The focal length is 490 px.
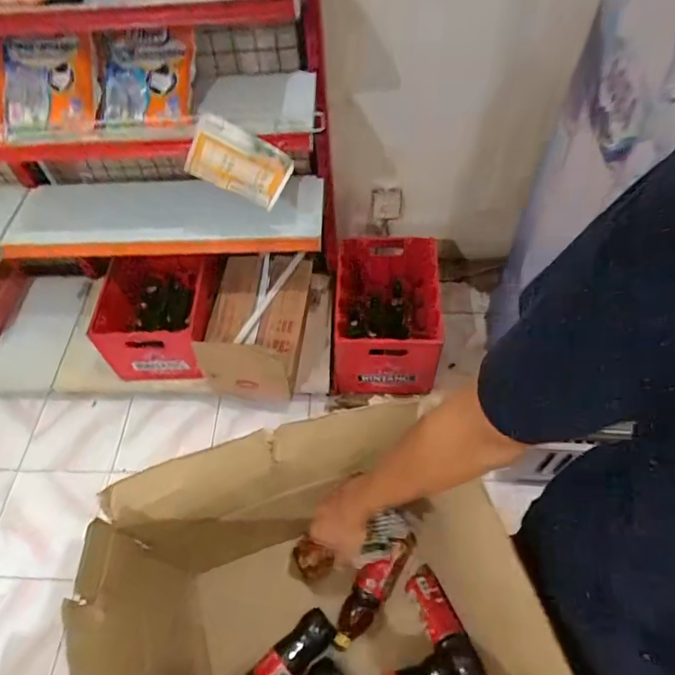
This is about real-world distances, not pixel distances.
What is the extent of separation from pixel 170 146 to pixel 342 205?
64.9 cm

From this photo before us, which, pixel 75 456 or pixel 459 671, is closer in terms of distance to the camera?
pixel 459 671

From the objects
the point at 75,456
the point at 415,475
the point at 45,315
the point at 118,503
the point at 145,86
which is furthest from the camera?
the point at 45,315

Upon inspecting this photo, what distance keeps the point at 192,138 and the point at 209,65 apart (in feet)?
0.703

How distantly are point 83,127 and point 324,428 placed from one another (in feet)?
2.654

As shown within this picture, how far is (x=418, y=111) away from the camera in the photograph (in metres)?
1.251

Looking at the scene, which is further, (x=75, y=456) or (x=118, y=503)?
(x=75, y=456)

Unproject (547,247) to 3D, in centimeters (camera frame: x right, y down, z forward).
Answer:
(56.8, -24.4, 134.6)

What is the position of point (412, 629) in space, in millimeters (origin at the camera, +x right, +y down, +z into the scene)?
(122, 477, 803)

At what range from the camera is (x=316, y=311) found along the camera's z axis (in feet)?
5.281

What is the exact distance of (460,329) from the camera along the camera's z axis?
67.79 inches

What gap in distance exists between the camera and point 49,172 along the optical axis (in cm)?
135.5

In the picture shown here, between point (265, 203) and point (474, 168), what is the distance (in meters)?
0.766

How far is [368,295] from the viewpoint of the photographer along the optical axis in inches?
57.37

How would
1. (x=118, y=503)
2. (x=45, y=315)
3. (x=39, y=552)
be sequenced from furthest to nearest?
(x=45, y=315) → (x=39, y=552) → (x=118, y=503)

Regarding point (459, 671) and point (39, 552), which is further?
point (39, 552)

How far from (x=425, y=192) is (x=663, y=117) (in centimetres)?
94.2

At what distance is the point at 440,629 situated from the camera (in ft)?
2.489

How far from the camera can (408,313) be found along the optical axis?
4.841 ft

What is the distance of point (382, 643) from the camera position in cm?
79.0

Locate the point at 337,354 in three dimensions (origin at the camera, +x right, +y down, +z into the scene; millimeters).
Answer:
(0, 48, 1381)

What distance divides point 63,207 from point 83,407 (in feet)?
2.053

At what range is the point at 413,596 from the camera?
800 mm
